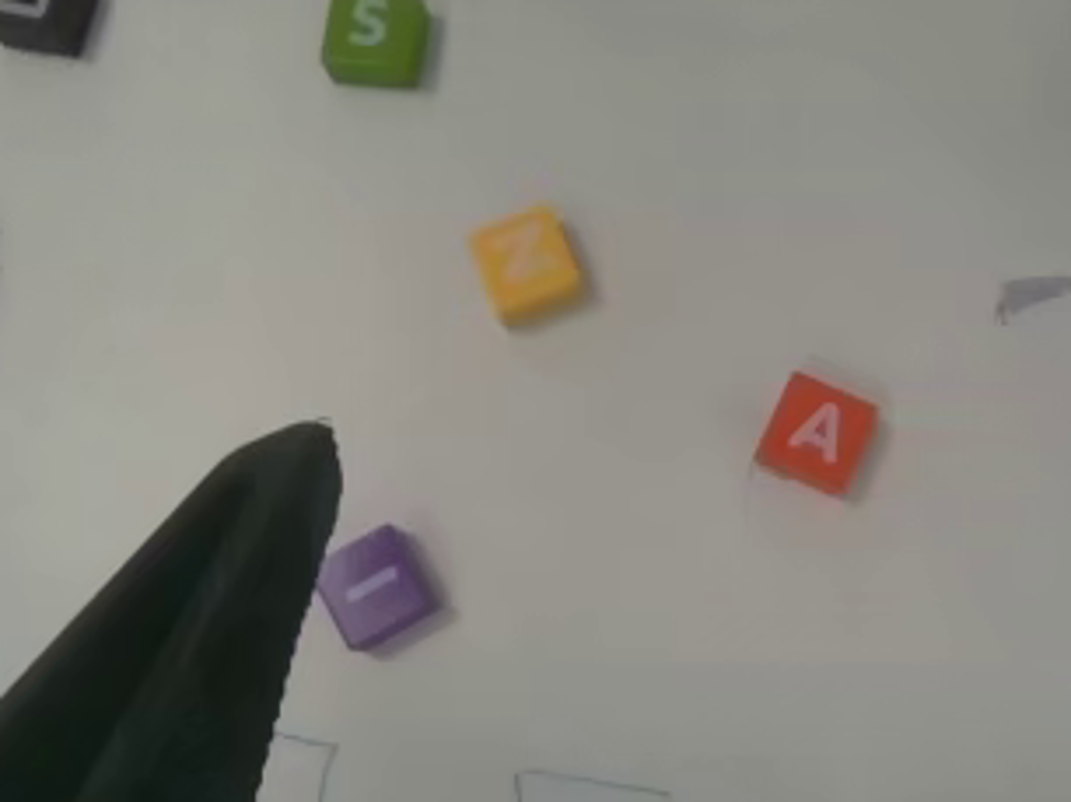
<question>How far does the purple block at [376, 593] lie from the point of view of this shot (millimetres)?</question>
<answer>Approximately 353 mm</answer>
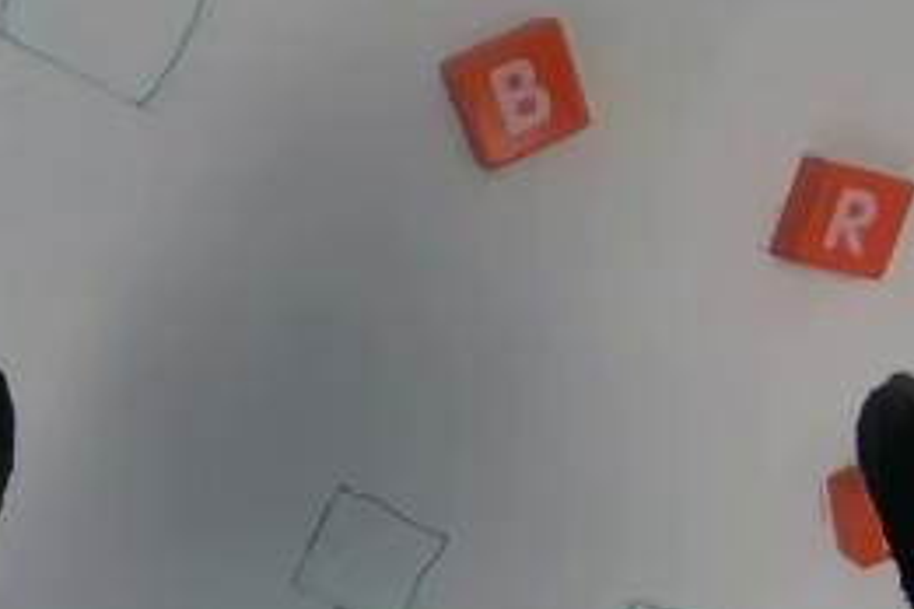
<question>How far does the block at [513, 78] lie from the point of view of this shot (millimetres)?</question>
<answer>Approximately 289 mm</answer>
